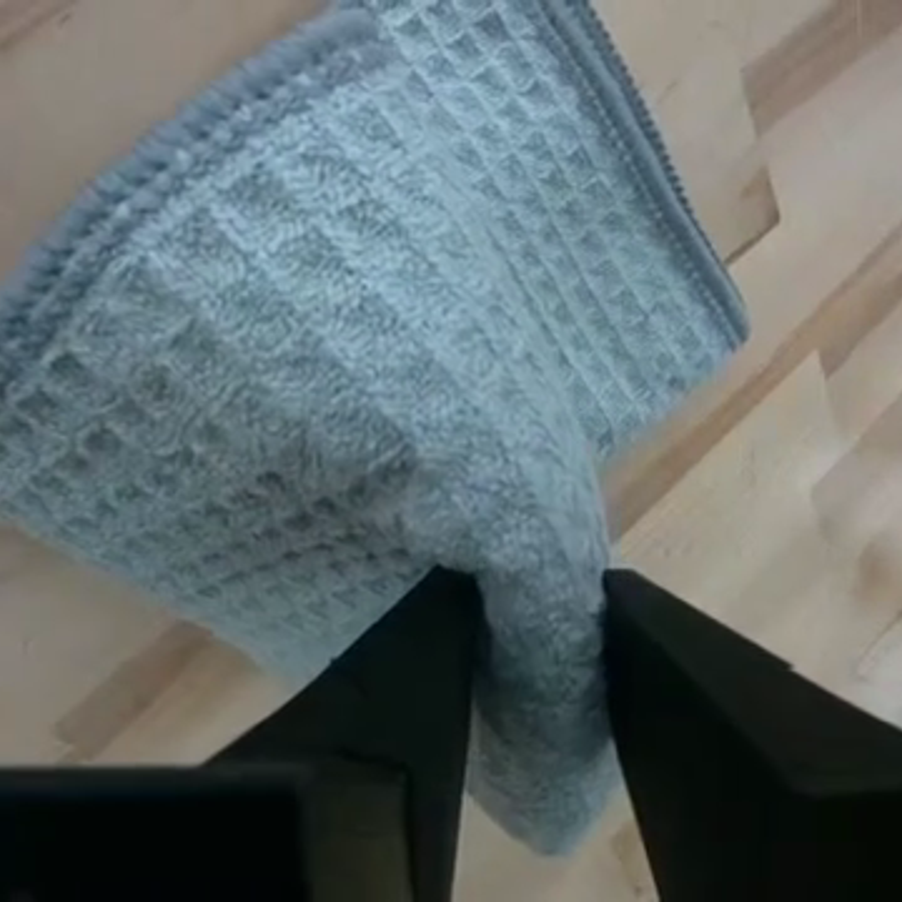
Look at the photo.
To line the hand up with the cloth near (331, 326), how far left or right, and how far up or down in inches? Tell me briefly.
Just 1.1 inches to the left and 1.4 inches up.
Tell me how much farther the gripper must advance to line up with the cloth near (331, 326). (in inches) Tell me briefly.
About 0.5 inches.
